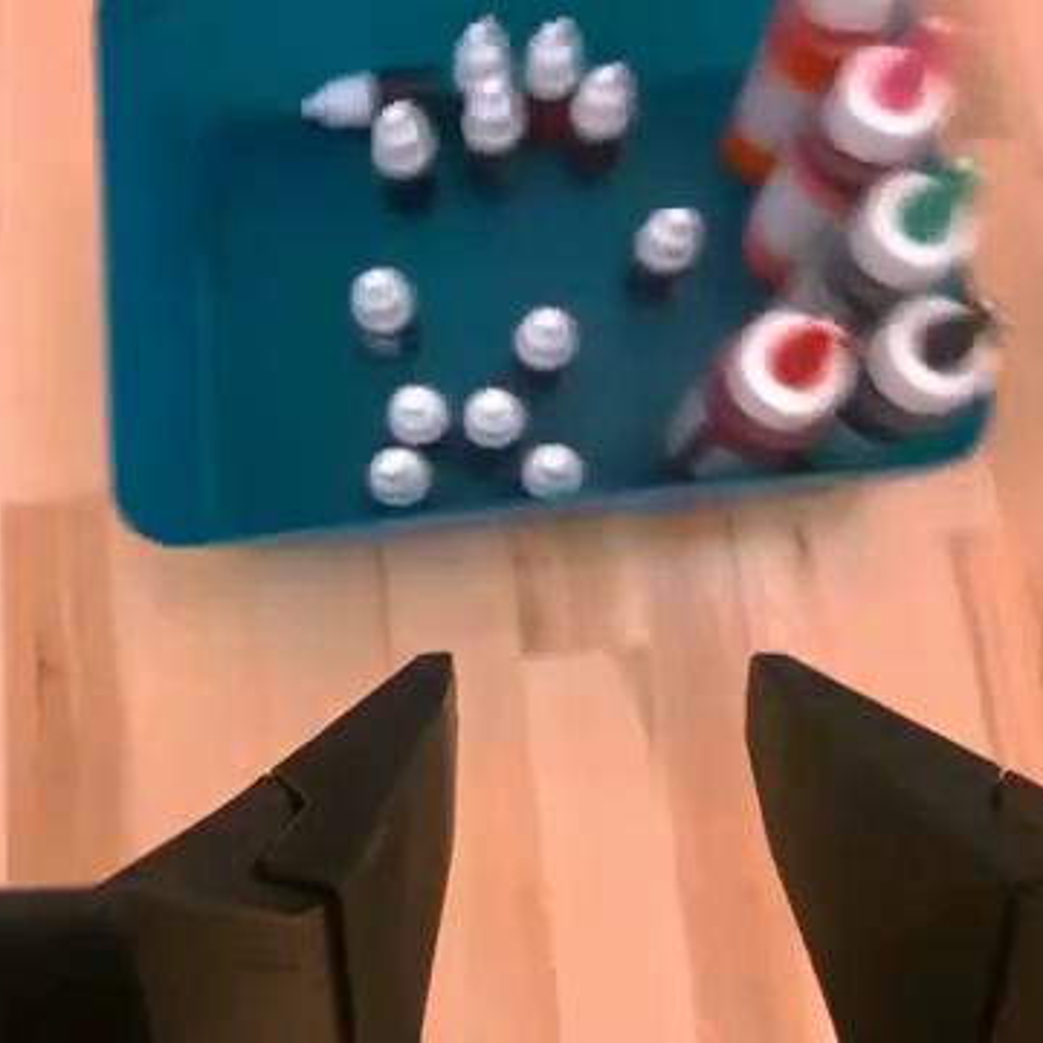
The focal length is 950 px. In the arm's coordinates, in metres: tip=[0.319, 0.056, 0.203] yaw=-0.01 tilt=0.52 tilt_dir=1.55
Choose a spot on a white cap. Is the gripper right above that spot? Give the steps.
White cap: at (398, 465)
Going straight down, the gripper lands at: (539, 678)
Gap right in the image: about -0.047 m
Gap up in the image: about 0.071 m
Image right, in the arm's axes = (cos(yaw), sin(yaw)) = (cos(-0.01), sin(-0.01)) = (1.000, -0.010)
Image up, in the arm's axes = (-sin(yaw), cos(yaw)) = (0.010, 1.000)
Move = gap right * image right + gap up * image up = -0.047 * (1.000, -0.010) + 0.071 * (0.010, 1.000) = (-0.046, 0.071) m
Goal = tip + move = (0.319, 0.056) + (-0.046, 0.071) = (0.273, 0.127) m
Length of the move = sqrt((-0.046)^2 + 0.071^2) = 0.085 m
Lined up (within 0.02 m)? 0.085 >= 0.02, so no
